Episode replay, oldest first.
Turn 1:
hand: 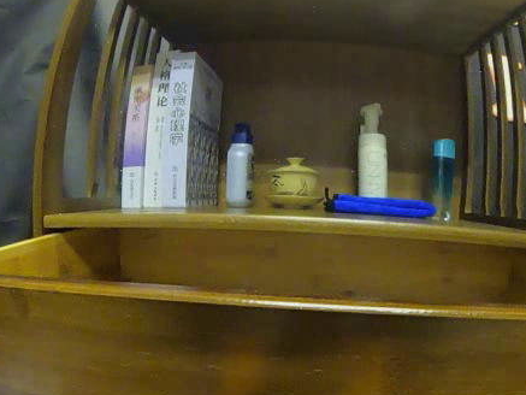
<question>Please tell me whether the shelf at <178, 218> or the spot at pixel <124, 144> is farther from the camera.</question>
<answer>spot at pixel <124, 144></answer>
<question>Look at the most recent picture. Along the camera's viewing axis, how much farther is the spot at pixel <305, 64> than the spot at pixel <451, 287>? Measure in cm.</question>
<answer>27.7</answer>
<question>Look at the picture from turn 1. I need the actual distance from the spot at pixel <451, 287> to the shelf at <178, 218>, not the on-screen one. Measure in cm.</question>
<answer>31.4</answer>
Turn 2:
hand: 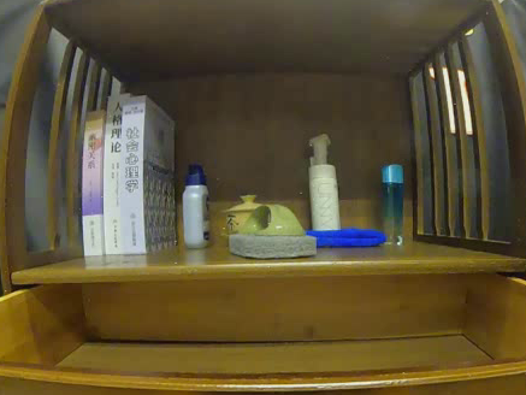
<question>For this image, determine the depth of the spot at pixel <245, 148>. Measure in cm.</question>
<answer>70.9</answer>
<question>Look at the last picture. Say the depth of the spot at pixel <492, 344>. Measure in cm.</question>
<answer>34.3</answer>
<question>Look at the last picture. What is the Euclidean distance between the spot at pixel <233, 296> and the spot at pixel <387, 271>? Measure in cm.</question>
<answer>19.0</answer>
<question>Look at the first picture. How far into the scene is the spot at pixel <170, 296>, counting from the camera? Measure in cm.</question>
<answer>13.2</answer>
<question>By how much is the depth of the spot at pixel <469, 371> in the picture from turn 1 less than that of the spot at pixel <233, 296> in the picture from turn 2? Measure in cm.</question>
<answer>32.2</answer>
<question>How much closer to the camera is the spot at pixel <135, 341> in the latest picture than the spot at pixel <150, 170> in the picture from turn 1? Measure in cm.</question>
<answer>9.1</answer>
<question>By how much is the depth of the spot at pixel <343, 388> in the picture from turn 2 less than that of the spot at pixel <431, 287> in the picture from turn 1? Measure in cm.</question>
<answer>29.7</answer>
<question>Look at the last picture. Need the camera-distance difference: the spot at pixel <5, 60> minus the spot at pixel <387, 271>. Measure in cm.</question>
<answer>64.9</answer>
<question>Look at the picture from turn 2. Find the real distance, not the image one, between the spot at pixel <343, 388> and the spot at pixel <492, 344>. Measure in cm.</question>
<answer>33.2</answer>
